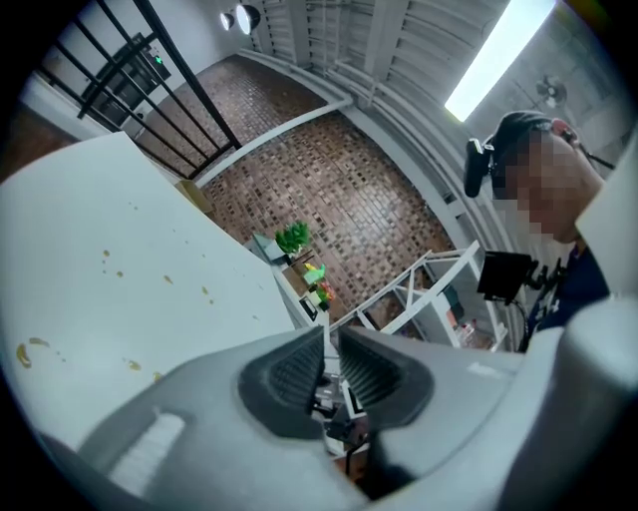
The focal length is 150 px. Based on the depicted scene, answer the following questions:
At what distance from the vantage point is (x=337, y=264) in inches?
55.49

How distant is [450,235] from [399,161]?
1041mm

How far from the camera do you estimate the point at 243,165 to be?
150.7 cm

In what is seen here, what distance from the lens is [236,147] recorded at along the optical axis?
139.9 centimetres

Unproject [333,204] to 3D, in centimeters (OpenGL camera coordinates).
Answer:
(8.0, 46.7, -146.6)

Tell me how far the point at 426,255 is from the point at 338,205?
40.57 inches

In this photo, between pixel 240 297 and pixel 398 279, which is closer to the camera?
pixel 240 297

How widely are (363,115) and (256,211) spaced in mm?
1854

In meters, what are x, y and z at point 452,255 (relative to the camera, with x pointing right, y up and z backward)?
(1.020, -0.035, -1.001)

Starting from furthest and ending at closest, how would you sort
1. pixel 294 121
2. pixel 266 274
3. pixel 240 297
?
pixel 294 121 → pixel 266 274 → pixel 240 297

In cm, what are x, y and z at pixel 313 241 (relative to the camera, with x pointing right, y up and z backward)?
(-11.4, 9.3, -142.9)

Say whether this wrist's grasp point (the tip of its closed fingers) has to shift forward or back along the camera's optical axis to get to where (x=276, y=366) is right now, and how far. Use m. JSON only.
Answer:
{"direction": "back", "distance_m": 0.047}

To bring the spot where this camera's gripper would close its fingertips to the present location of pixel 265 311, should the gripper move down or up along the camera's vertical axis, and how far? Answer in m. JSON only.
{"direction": "down", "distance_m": 0.147}

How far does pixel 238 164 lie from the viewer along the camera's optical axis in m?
1.51

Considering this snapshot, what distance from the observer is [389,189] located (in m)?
1.49

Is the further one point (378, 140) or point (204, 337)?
point (378, 140)

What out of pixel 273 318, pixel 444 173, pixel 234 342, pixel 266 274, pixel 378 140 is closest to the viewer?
pixel 234 342

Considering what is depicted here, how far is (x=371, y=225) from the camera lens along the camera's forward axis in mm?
1450

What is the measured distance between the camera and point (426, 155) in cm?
126.4

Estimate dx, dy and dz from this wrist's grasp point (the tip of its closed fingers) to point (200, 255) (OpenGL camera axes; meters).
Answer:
(-0.324, 0.040, -0.207)

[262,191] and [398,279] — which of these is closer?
[398,279]

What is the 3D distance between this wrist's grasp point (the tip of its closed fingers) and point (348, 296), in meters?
1.34

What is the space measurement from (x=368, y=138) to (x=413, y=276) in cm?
166.2

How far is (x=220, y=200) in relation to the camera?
146.4cm

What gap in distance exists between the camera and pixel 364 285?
139.2 centimetres

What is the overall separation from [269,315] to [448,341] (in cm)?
118.1

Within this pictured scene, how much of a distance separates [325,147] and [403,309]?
1954 millimetres
